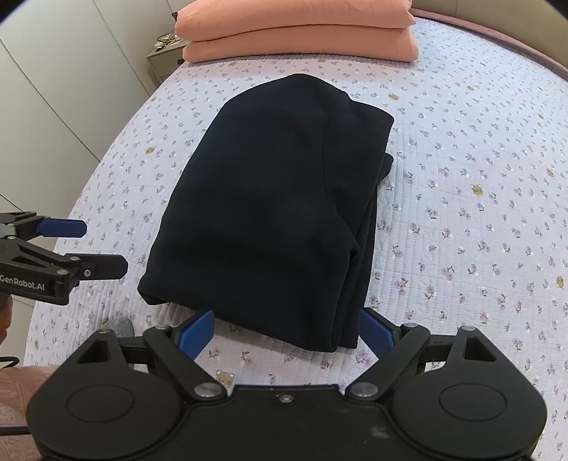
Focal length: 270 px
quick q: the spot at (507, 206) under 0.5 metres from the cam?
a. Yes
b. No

a.

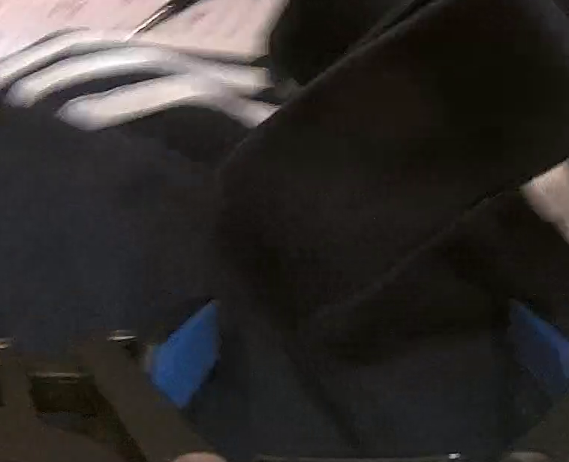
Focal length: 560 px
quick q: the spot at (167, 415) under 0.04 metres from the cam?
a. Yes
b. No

b.

